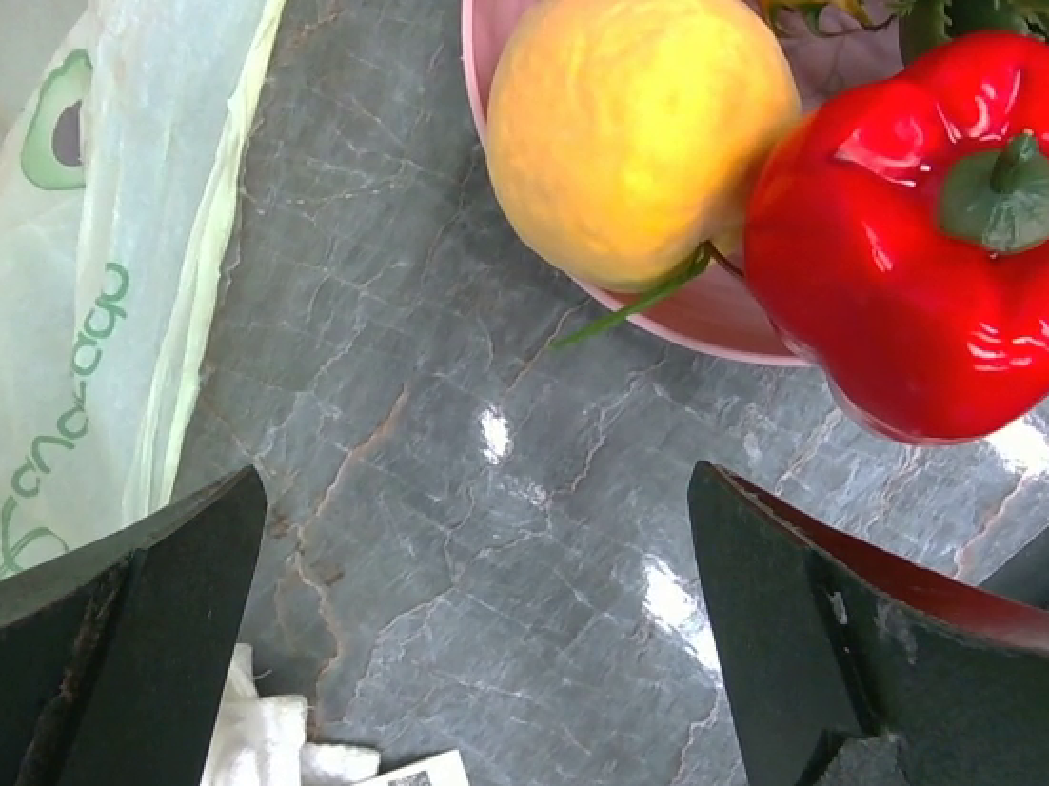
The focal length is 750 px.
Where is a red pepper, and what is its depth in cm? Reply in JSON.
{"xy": [914, 235], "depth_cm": 13.5}
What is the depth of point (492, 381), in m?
0.26
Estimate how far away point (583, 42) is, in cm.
16.5
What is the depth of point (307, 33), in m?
0.25
